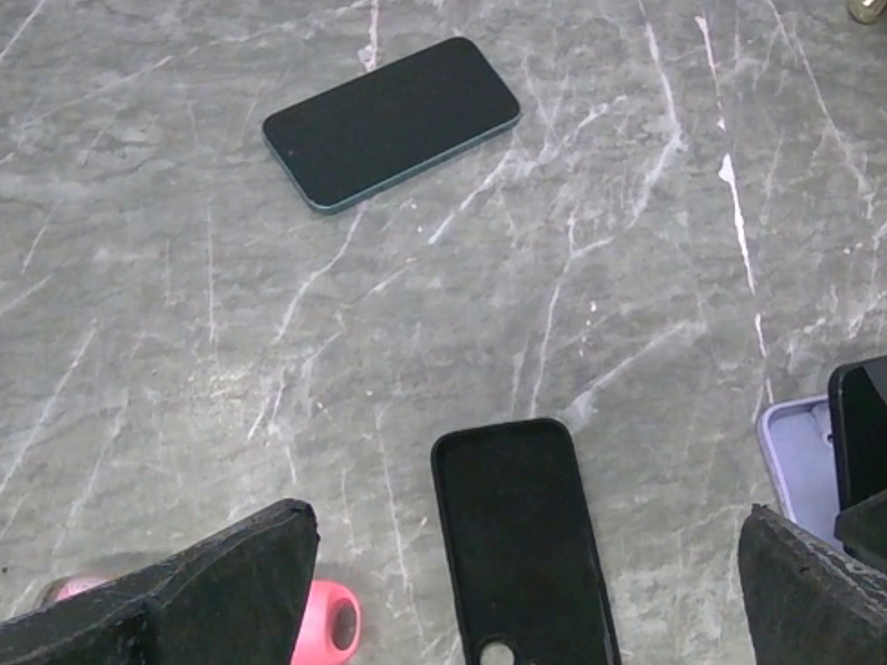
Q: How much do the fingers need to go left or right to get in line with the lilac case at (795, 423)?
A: Roughly 0.144 m to the right for the lilac case.
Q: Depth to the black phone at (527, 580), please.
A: 0.401 m.
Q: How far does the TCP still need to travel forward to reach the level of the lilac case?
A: 0.208 m along the approach axis.
